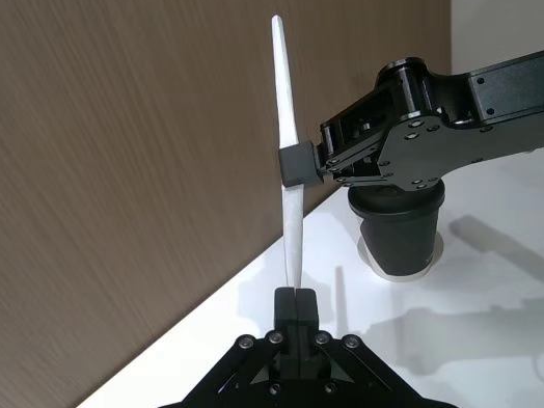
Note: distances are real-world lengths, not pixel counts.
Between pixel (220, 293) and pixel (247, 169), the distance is 14.5 cm.
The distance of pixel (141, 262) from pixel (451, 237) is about 33.2 cm.
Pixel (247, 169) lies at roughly 46.8 cm from the camera.
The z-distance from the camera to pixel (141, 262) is 40.2 cm.
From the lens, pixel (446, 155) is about 18.1 cm away.
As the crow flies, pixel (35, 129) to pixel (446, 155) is 28.7 cm.
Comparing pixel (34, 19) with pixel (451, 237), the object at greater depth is pixel (451, 237).
